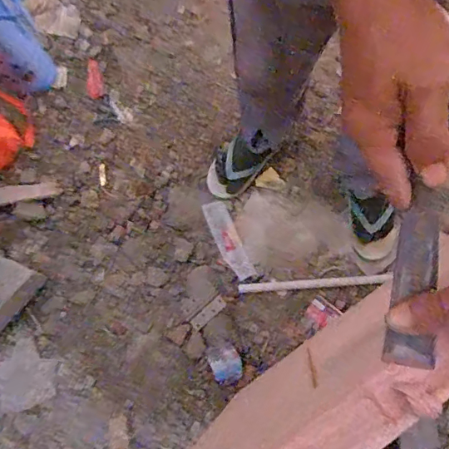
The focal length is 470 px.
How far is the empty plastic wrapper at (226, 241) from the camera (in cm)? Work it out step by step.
Edge pixels: (210, 202), (249, 282)
Physical size ~ 21.5 cm
Apparent size = sqrt((249 - 210)**2 + (282 - 202)**2) = 89 px
Depth = focal length * physical size / apparent size = 470 * 21.5 / 89 = 113.5 cm
